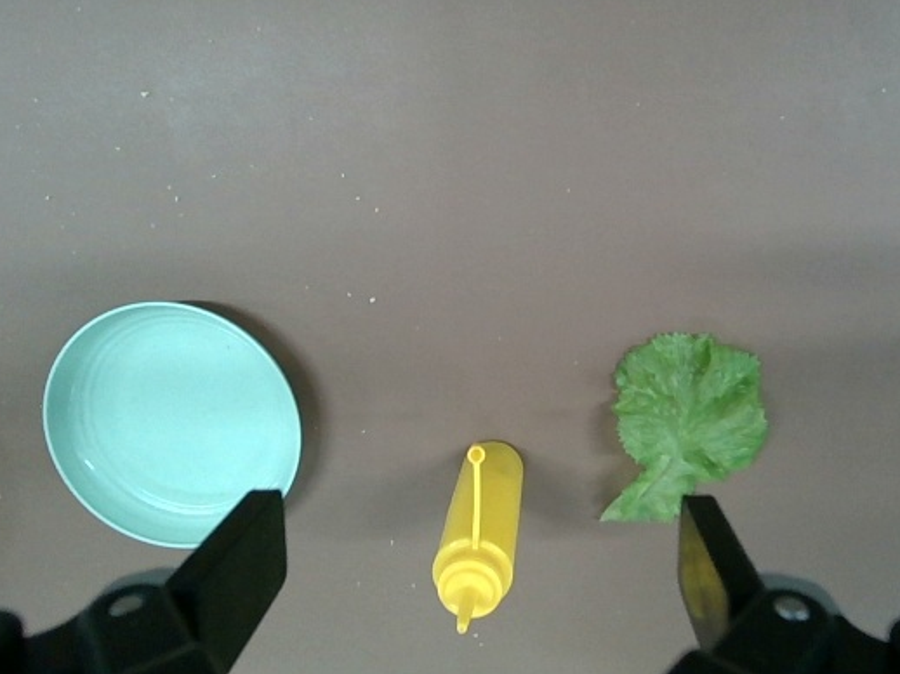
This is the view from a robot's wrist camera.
If the yellow squeeze bottle were slid to the lettuce, which way would it move in the image, down or up?
Answer:
up
left or right: which way does the lettuce go to reach the yellow squeeze bottle?
Answer:
left
So if the arm pushes the gripper 20 inches forward, do the fingertips end up past the yellow squeeze bottle or not? Yes or no?
Answer:
yes
